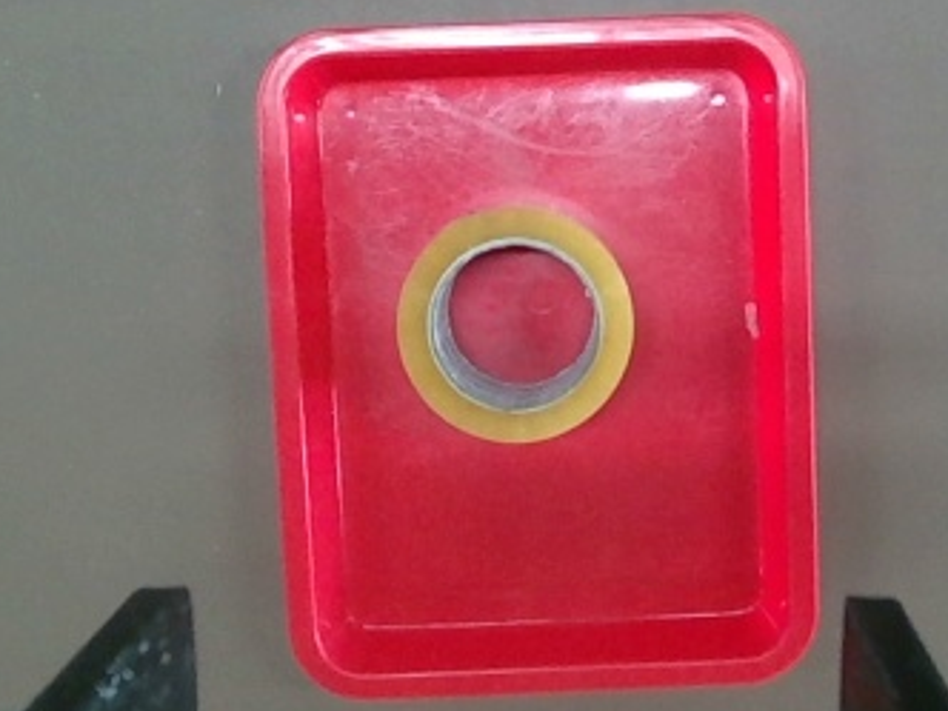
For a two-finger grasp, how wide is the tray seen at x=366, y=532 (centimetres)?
roughly 26.7 centimetres

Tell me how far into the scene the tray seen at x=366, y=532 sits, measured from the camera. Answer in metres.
roughly 0.576 metres

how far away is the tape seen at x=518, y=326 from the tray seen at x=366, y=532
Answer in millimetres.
roughly 134 millimetres

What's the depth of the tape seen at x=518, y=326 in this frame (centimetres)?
roughly 57.1 centimetres

